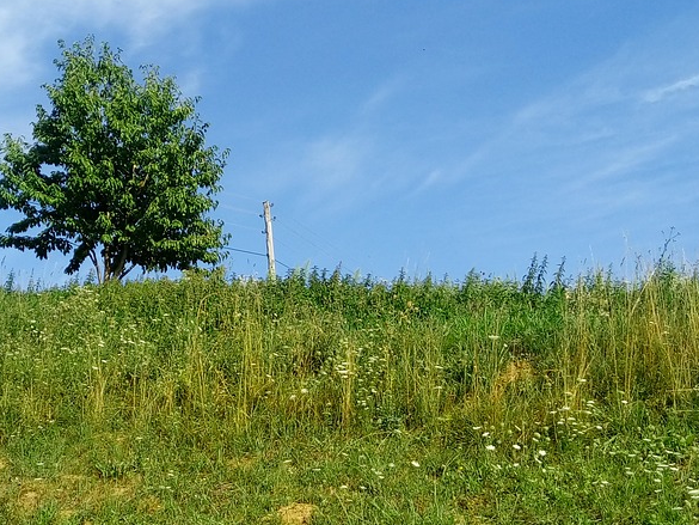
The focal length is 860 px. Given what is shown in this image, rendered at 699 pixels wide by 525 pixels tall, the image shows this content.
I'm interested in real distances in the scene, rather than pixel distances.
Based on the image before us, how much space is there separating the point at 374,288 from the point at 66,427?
4.88 m

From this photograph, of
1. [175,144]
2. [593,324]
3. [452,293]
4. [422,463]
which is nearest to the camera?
[422,463]

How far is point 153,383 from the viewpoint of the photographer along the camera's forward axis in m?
8.60

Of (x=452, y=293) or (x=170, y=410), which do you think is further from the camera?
(x=452, y=293)

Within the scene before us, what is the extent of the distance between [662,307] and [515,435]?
222 cm

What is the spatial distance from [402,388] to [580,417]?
5.43 feet

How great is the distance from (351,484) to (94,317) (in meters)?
5.15

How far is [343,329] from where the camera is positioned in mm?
9616

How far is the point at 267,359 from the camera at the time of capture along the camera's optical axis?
8699mm

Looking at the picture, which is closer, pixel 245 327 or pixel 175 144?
pixel 245 327

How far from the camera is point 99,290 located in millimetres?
12596

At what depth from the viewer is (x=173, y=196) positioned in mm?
24385

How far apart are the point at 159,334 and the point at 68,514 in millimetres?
3928

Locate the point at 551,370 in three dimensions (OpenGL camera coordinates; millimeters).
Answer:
(1920, -1038, -8388)

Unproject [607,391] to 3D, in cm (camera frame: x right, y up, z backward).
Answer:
(234, -119, -802)

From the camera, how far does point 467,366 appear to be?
8564mm

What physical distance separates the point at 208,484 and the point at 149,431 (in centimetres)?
121

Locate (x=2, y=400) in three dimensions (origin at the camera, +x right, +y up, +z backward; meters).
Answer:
(-3.42, -1.35, -8.26)

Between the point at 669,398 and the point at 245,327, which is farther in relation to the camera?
the point at 245,327

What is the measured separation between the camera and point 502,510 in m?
6.07

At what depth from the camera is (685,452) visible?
269 inches

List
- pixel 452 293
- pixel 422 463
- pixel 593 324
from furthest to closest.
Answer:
1. pixel 452 293
2. pixel 593 324
3. pixel 422 463

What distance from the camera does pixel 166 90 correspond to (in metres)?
26.0
